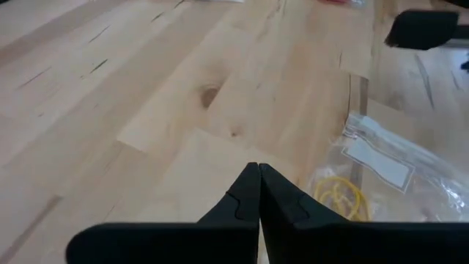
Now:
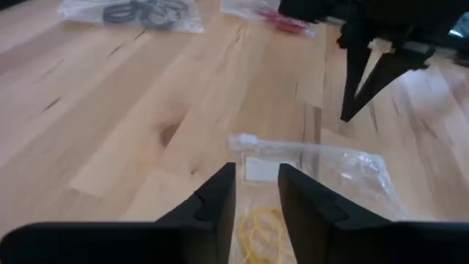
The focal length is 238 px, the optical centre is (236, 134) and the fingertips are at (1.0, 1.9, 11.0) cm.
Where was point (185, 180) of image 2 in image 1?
[226, 141]
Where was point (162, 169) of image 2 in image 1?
[203, 129]
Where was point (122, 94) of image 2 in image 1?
[164, 57]
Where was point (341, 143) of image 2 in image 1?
[389, 114]
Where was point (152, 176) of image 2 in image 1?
[194, 135]
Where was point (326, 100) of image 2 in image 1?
[374, 71]
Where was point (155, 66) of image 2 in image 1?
[195, 32]
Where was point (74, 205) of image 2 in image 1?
[120, 158]
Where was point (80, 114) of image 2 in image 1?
[125, 75]
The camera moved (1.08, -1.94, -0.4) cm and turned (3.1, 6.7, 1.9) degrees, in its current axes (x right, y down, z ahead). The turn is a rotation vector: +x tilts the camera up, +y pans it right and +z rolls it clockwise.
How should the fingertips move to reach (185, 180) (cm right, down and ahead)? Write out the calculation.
Match in image 1: (226, 141)
Lens distortion: small
Without the rotation = (226, 141) rotated by (-3.1, -6.7, -1.9) degrees = (198, 155)
Disparity in y = 155 - 180 = -25 px
Pixels from centre = 155 - 134 = 21 px
Depth = (focal length × move down - pixels from centre × move ahead) / disparity = (238 × (-1.94) - 21 × (-0.4)) / (-25) = (-461.72 - (-8.4)) / (-25) = -453.32 / (-25) = 18.1 cm
Right of the camera = (x - centre x) × depth / focal length = (185 - 236) × 18.1 / 238 = -3.9 cm
Down from the camera = (y - centre y) × depth / focal length = (180 - 134) × 18.1 / 238 = 3.5 cm
Offset = (right, down, depth) - fingertips = (-3.9, 3.5, 18.1) - (1.0, 1.9, 11.0) = (-4.9, 1.6, 7.1) cm
If I closed now, would that point be between the fingertips? no
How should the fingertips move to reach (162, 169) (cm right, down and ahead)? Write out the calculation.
Match in image 1: (203, 129)
Lens distortion: small
Without the rotation = (203, 129) rotated by (-3.1, -6.7, -1.9) degrees = (174, 144)
Disparity in y = 144 - 169 = -25 px
Pixels from centre = 144 - 134 = 10 px
Depth = (focal length × move down - pixels from centre × move ahead) / disparity = (238 × (-1.94) - 10 × (-0.4)) / (-25) = (-461.72 - (-4)) / (-25) = -457.72 / (-25) = 18.3 cm
Right of the camera = (x - centre x) × depth / focal length = (162 - 236) × 18.3 / 238 = -5.7 cm
Down from the camera = (y - centre y) × depth / focal length = (169 - 134) × 18.3 / 238 = 2.7 cm
Offset = (right, down, depth) - fingertips = (-5.7, 2.7, 18.3) - (1.0, 1.9, 11.0) = (-6.7, 0.8, 7.3) cm
If I closed now, would that point be between the fingertips? no
